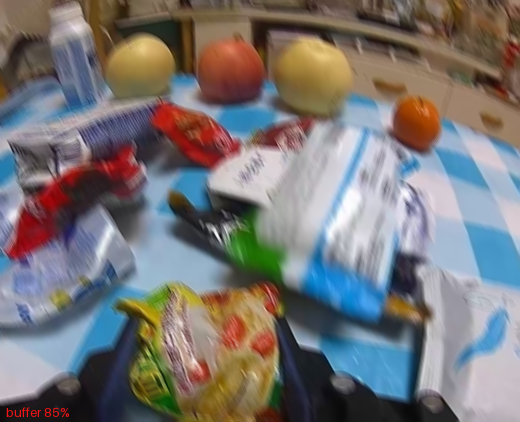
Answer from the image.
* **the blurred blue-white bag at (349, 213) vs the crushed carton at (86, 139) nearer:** the blurred blue-white bag
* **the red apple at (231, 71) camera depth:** 289 millimeters
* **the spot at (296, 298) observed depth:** 155 millimeters
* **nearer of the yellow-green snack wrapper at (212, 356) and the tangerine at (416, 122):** the yellow-green snack wrapper
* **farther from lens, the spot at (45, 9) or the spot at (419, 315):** the spot at (45, 9)
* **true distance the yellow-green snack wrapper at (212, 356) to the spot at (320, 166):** 96 millimeters
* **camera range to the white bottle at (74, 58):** 286 millimeters
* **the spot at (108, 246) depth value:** 135 millimeters
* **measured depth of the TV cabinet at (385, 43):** 1125 millimeters
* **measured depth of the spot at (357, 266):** 127 millimeters
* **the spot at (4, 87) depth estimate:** 945 millimeters
